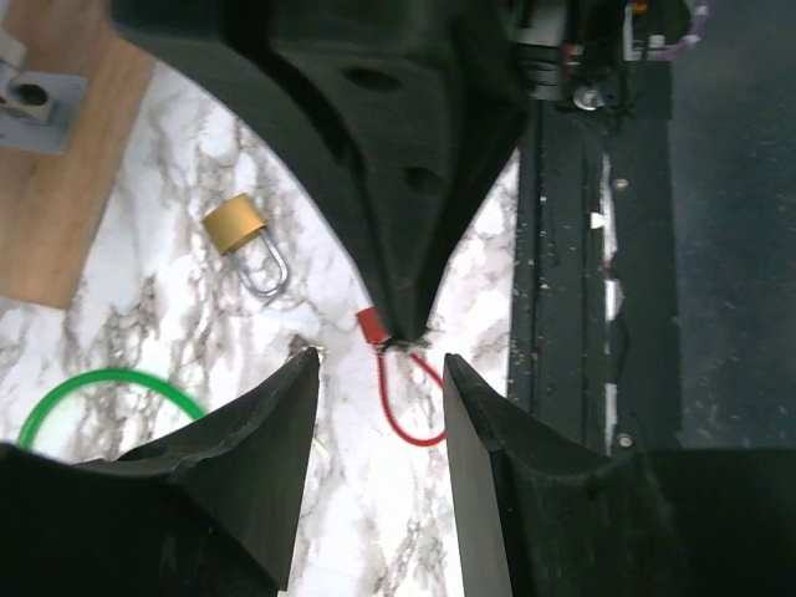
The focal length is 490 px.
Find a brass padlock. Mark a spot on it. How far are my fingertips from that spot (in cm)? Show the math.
Where the fingertips would meet: at (380, 366), depth: about 14.9 cm
Brass padlock: at (233, 224), depth: about 50.1 cm
Ahead = object depth - fingertip depth = 50.1 - 14.9 = 35.2 cm
Right of the fingertips: about -16.7 cm
Down from the fingertips: about -10.1 cm
Total distance = sqrt(ahead^2 + right^2 + down^2) = sqrt(35.2^2 + (-16.7)^2 + (-10.1)^2) = 40.2 cm
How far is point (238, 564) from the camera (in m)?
0.079
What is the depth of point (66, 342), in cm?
51.7
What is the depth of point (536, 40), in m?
0.094
